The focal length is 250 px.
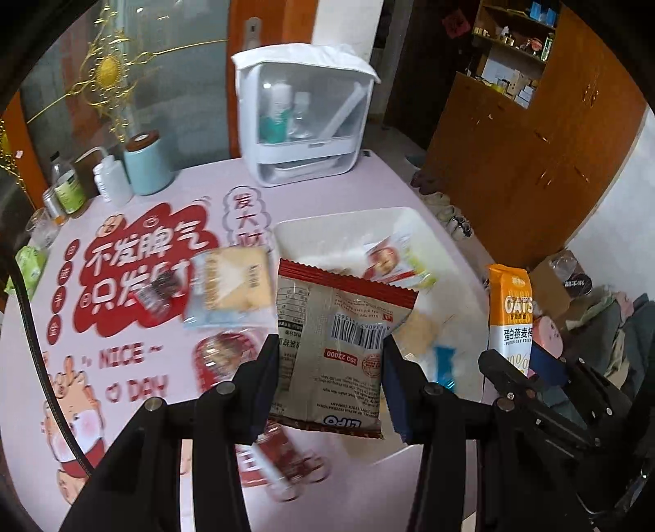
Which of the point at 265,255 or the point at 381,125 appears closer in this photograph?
the point at 265,255

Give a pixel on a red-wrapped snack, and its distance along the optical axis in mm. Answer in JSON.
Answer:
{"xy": [221, 356], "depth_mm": 283}

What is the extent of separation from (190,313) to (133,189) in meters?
0.418

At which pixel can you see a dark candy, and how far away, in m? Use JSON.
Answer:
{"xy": [157, 294], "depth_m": 0.326}

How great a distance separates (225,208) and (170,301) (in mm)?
222

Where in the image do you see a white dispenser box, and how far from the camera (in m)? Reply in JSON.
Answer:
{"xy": [307, 122], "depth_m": 0.439}

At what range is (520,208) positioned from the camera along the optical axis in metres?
1.272

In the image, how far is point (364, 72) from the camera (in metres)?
0.363

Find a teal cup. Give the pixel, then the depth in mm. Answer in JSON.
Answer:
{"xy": [145, 163], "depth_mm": 408}

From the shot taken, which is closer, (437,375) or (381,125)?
(437,375)

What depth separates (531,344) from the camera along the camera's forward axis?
0.460 feet

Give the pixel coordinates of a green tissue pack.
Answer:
(30, 266)

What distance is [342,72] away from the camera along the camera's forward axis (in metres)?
0.364

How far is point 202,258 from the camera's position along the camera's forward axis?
34.0 centimetres

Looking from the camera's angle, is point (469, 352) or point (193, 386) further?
point (469, 352)

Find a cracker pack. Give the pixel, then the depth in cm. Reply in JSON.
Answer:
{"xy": [233, 282], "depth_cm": 34.4}

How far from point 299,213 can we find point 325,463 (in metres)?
0.431

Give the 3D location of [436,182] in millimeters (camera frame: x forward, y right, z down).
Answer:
(1886, 942, -806)

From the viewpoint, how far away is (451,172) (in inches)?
68.72

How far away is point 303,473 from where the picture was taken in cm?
23.6

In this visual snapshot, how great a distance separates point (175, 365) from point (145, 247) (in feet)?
0.807

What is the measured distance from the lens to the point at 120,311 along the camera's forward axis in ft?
1.024

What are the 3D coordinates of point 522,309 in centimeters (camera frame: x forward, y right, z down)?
(13.9, 14.1, 2.3)
